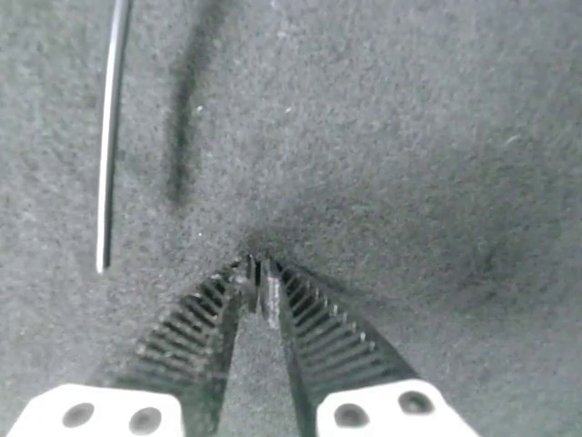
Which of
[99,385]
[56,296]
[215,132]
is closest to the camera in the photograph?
[99,385]

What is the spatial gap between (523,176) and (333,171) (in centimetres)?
4.8

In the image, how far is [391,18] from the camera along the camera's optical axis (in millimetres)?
94

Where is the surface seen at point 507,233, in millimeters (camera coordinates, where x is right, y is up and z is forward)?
(60, -5, 112)

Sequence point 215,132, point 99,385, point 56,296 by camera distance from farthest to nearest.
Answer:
point 56,296 → point 215,132 → point 99,385

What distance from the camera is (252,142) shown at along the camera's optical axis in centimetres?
10.7

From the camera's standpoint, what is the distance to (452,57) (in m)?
0.096

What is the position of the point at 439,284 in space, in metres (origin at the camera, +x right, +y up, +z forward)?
(0.044, -0.020, 0.119)

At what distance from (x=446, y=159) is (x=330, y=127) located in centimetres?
3.1

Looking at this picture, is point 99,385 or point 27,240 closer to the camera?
point 99,385

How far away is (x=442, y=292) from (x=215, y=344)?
0.067m

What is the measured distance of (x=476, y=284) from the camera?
0.387ft

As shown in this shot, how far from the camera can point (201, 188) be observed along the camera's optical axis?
0.369ft

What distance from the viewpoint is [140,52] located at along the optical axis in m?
0.101

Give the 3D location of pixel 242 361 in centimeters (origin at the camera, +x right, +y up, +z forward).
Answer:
(-1.4, -4.7, 13.3)

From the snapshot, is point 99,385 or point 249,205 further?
point 249,205

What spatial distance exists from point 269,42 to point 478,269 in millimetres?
83

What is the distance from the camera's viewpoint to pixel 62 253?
122 mm

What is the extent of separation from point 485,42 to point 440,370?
0.095 meters

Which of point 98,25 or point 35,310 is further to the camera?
point 35,310

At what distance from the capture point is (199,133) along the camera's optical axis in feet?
0.352

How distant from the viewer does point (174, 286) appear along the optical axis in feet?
0.408

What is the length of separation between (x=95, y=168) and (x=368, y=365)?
0.085m
